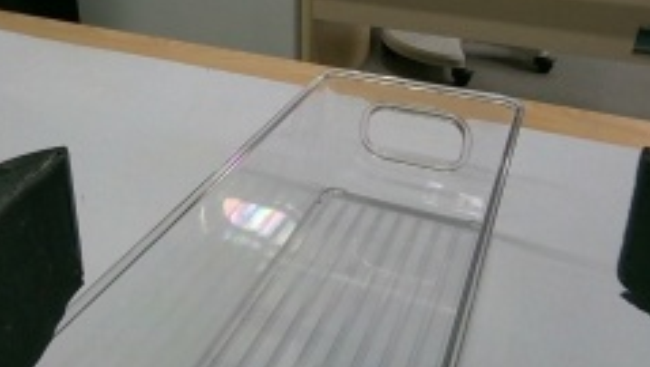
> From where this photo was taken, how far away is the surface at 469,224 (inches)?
Roughly 12.5in.
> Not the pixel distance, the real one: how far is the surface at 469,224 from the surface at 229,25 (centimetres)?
Close to 146.4cm.
